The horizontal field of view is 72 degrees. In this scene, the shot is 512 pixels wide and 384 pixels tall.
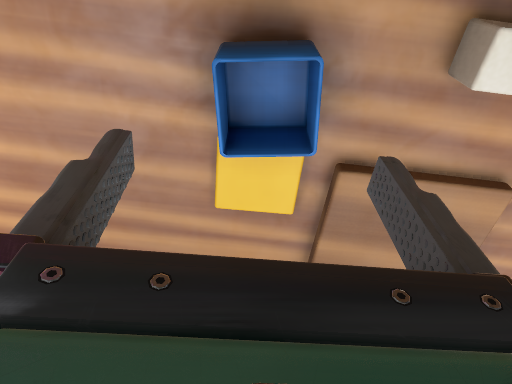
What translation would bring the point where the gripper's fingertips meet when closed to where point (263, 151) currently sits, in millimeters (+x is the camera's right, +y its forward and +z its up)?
(5, 95, 16)

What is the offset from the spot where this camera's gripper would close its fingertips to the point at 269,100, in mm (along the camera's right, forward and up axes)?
(10, 117, 59)

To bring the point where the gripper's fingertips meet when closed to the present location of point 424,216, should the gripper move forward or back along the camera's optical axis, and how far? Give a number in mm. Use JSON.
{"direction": "back", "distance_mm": 38}

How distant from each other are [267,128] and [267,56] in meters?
0.080

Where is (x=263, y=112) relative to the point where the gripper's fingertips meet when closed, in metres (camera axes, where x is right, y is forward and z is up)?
(0.006, 0.123, 0.051)

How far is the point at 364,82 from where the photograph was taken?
27.6cm

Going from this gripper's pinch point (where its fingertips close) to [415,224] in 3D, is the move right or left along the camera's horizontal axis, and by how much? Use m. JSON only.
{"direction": "right", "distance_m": 0.057}

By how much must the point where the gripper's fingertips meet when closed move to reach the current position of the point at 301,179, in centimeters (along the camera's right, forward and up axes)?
(4.2, 16.2, -0.2)

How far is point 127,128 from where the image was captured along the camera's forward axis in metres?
0.300

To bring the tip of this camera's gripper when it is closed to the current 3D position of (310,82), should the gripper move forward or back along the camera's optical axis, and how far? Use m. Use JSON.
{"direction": "forward", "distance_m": 0.099}

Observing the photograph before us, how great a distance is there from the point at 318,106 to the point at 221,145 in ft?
0.237

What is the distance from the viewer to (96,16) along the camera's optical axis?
0.827ft

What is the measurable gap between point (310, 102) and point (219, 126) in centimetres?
7.2

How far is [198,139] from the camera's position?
12.00 inches

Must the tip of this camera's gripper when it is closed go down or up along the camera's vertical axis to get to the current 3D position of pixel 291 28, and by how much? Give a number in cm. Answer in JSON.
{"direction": "up", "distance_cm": 10.4}

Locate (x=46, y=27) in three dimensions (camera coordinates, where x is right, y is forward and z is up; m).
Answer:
(-0.152, 0.256, 0.119)

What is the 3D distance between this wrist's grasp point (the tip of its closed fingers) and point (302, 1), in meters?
0.146

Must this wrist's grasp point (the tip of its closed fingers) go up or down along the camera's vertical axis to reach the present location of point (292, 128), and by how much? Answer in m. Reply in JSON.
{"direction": "up", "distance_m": 0.038}

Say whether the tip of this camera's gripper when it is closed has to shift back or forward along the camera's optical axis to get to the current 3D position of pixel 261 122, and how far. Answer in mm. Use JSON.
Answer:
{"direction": "forward", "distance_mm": 128}

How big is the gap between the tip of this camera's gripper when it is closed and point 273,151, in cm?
9.6
